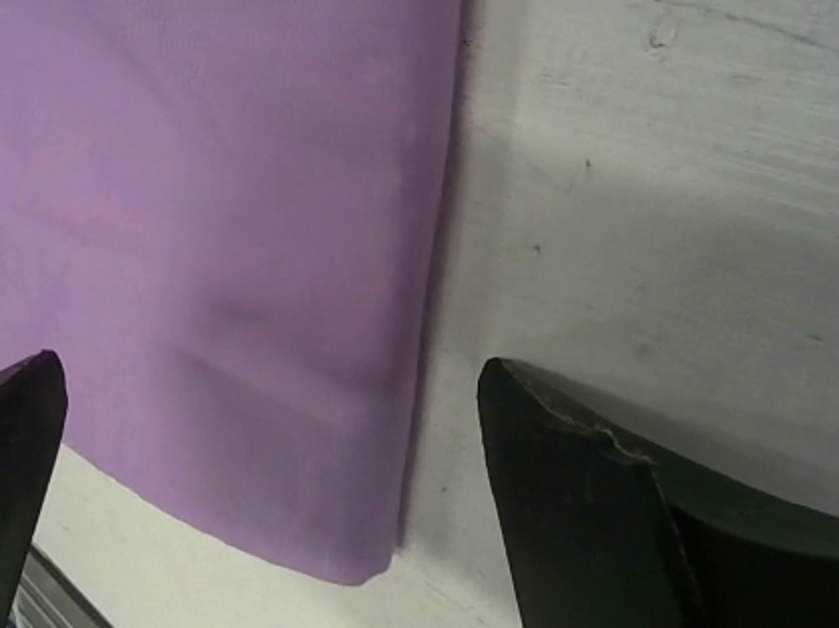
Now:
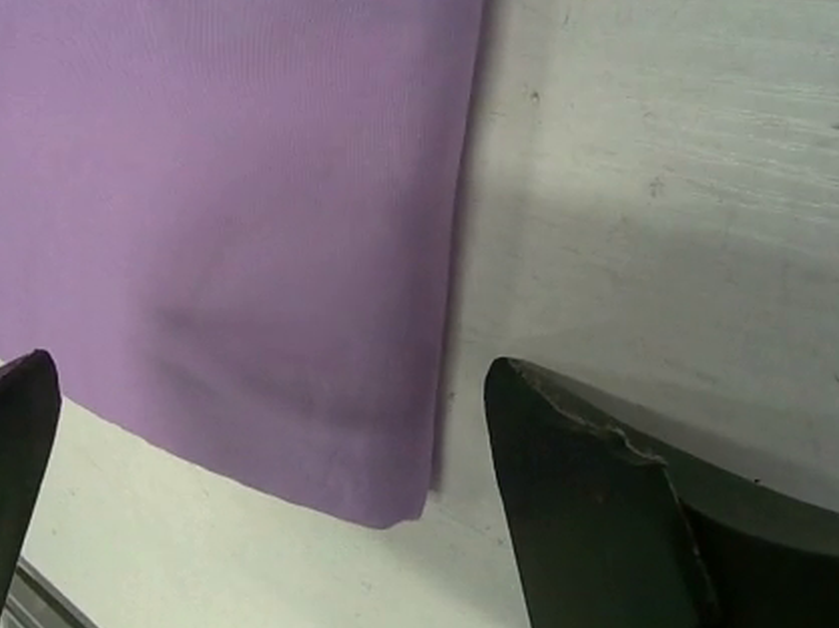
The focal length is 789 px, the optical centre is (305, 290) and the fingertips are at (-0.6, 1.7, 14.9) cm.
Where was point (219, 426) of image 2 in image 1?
[215, 475]
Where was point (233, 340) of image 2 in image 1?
[230, 375]
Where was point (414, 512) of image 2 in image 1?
[383, 567]
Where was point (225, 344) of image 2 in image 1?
[223, 376]
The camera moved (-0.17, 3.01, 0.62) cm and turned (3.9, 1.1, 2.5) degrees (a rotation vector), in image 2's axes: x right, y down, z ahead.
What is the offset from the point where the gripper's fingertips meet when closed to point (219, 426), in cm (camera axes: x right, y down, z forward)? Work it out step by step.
In image 1: (215, 475)
Lens distortion: small
Without the rotation = (215, 475) rotated by (-3.9, -1.1, -2.5) degrees = (207, 537)
Parallax in y = 537 - 426 = 111 px
Pixels from centre = 537 - 290 = 247 px
Depth = (focal length × move down - pixels from centre × move ahead) / parallax = (789 × 3.01 - 247 × 0.62) / 111 = (2374.89 - 153.14) / 111 = 2221.75 / 111 = 20.0 cm
Right of the camera = (x - centre x) × depth / focal length = (219 - 305) × 20.0 / 789 = -2.2 cm
Down from the camera = (y - centre y) × depth / focal length = (426 - 290) × 20.0 / 789 = 3.4 cm
From the fingertips = (right, down, depth) - fingertips = (-2.2, 3.4, 20.0) - (-0.6, 1.7, 14.9) = (-1.6, 1.7, 5.1) cm
Is that point where the fingertips would close? no
